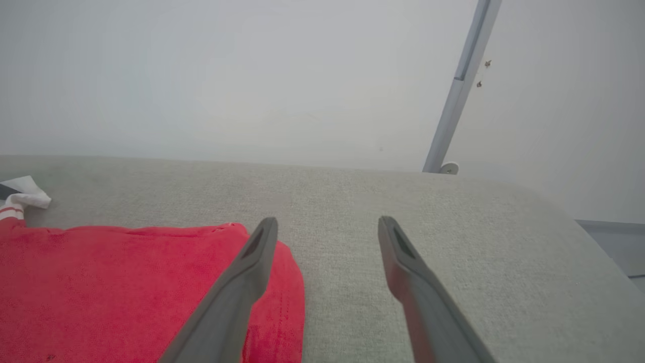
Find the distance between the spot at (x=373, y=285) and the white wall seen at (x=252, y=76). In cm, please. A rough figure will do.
about 39 cm

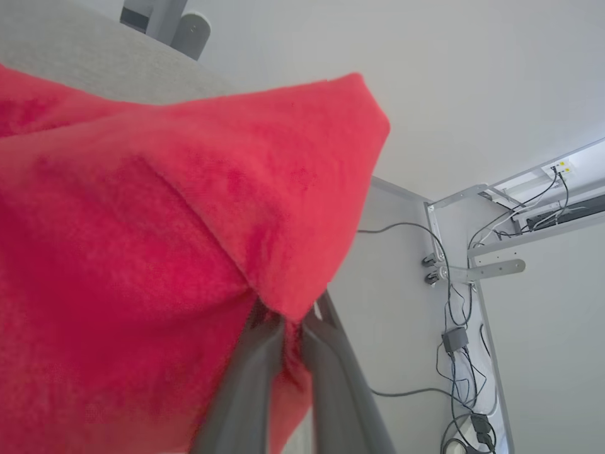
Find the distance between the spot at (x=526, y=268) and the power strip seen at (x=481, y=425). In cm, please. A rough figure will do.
about 48 cm

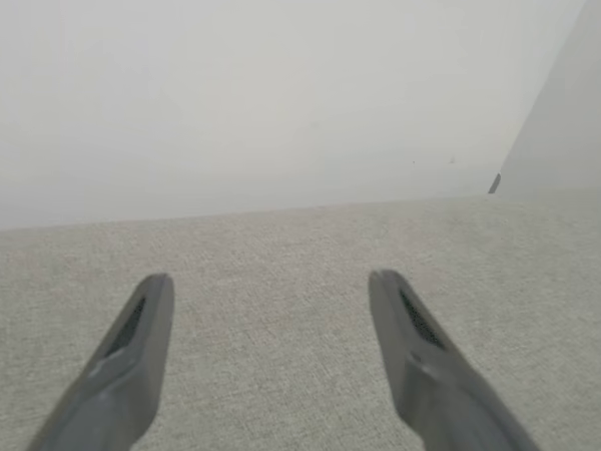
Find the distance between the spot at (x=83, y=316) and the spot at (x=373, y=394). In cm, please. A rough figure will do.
about 14 cm

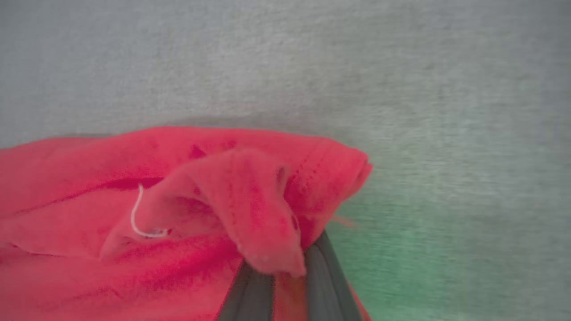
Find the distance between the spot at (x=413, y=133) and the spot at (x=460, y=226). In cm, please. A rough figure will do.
about 5 cm

